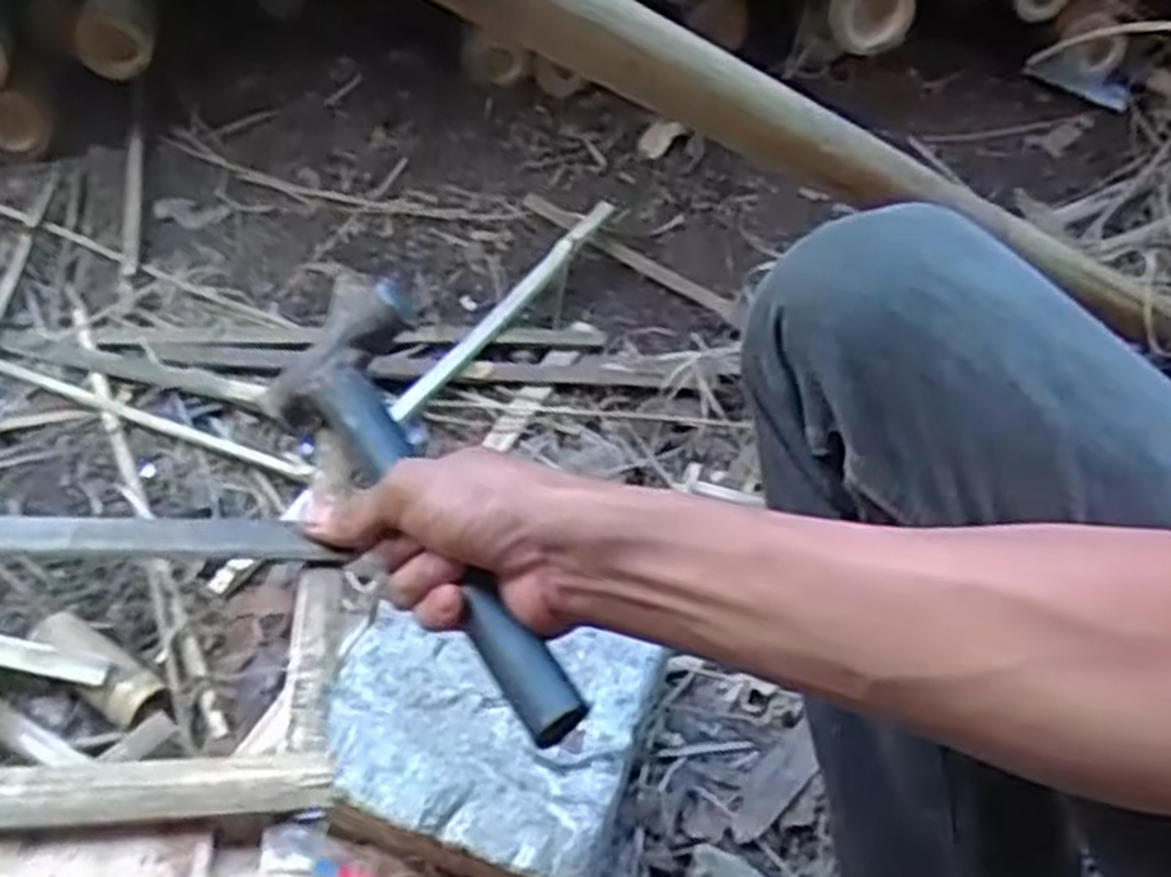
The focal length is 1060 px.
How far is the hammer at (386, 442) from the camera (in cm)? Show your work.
Opposite edges: (337, 295), (539, 748)
True size parallel to the image plane: about 21.1 cm
Apparent size = sqrt((539 - 337)^2 + (748 - 295)^2) = 496 px
Depth = focal length * true size / apparent size = 1060 * 21.1 / 496 = 45.1 cm
